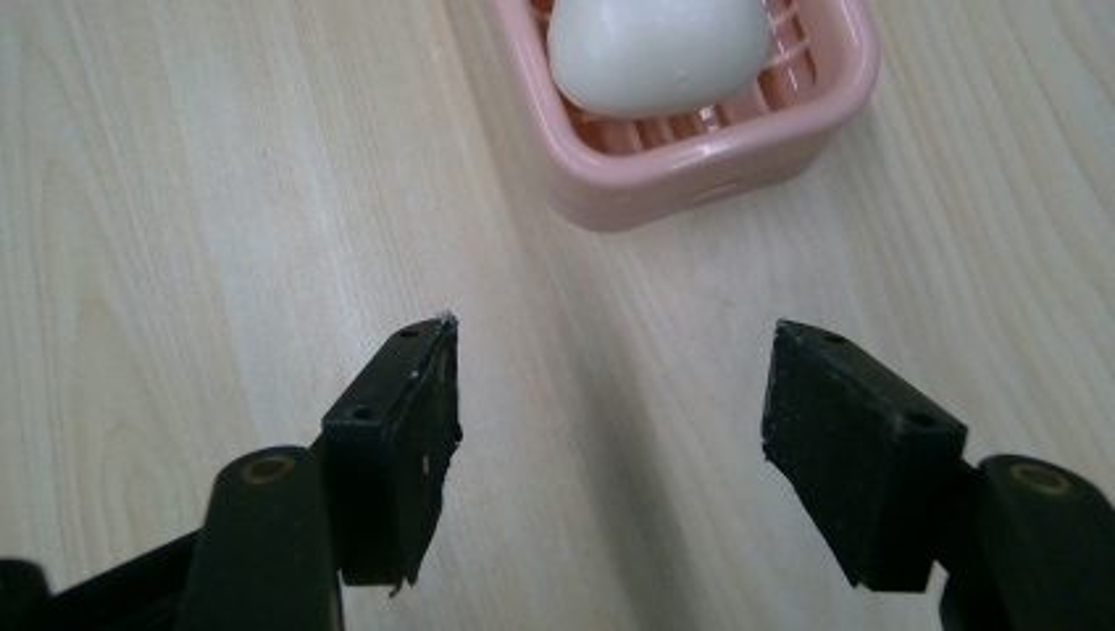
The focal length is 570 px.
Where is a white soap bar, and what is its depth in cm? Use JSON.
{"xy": [653, 59], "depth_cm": 12.4}
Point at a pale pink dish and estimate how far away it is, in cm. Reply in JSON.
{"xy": [629, 172], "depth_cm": 13.2}
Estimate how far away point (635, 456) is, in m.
0.16
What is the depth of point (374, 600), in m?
0.15
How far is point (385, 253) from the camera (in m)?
0.16
